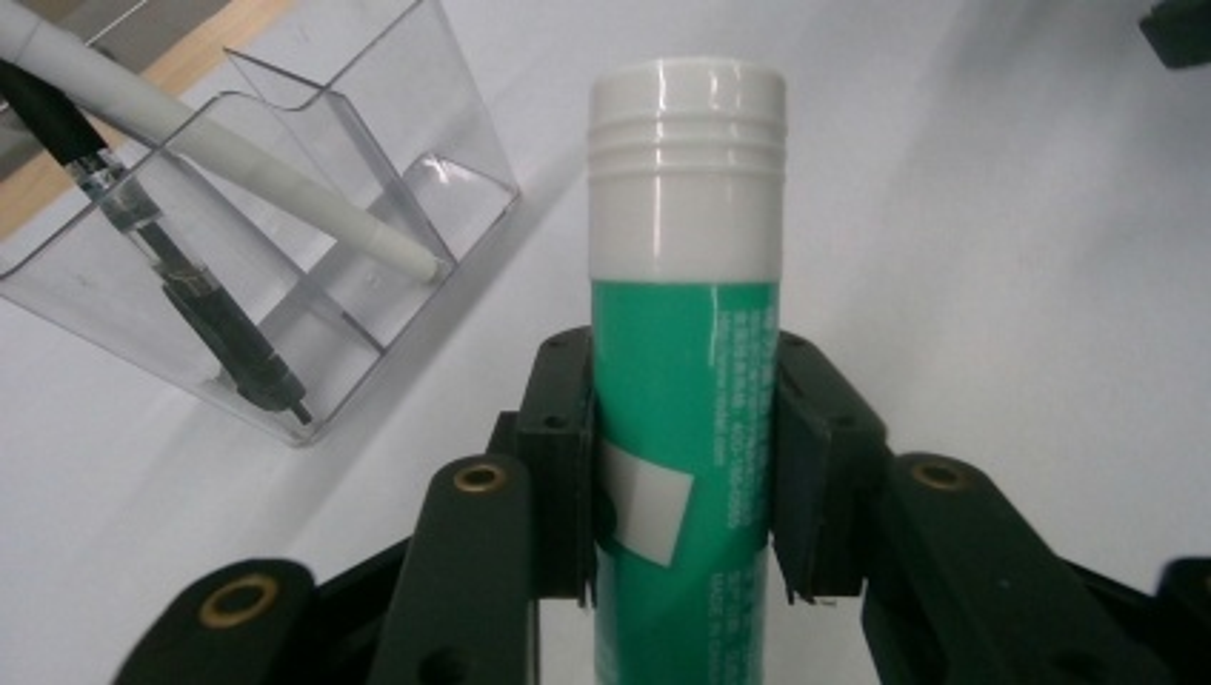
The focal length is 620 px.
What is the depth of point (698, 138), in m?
0.07
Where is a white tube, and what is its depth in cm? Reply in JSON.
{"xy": [38, 47], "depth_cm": 14.0}
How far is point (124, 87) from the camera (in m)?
0.15
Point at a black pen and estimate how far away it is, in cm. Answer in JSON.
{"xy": [267, 381], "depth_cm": 18.4}
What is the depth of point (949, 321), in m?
0.19
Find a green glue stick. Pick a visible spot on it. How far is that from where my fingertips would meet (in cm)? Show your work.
Where the fingertips would meet: at (659, 383), depth: about 11.4 cm
Green glue stick: at (686, 135), depth: about 7.5 cm
Forward = object depth - fingertip depth = 7.5 - 11.4 = -3.9 cm
Right of the fingertips: about 0.0 cm
Down from the fingertips: about -3.3 cm
Total distance = sqrt(forward^2 + right^2 + down^2) = sqrt((-3.9)^2 + 0.0^2 + (-3.3)^2) = 5.1 cm
